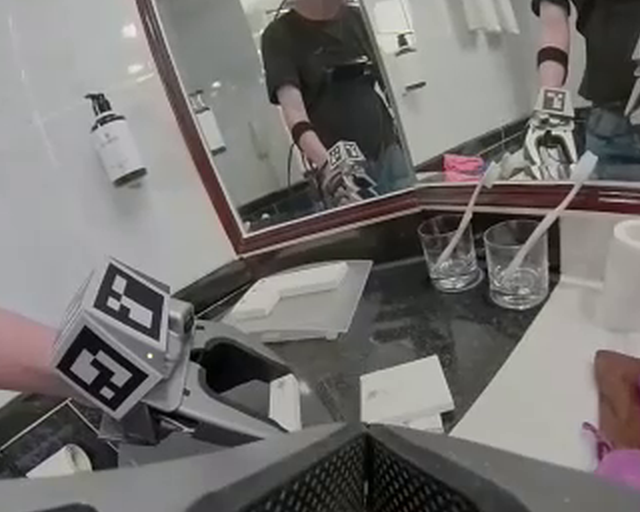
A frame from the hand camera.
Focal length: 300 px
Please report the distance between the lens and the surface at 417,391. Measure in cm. Approximately 25.6 cm.
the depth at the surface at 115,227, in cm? Approximately 52.7 cm.
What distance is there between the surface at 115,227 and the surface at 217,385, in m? Approximately 0.407 m.
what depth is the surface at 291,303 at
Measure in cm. Approximately 50.1 cm.
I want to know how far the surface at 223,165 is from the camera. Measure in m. Approximately 0.577 m.
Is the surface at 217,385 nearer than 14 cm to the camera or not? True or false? False.
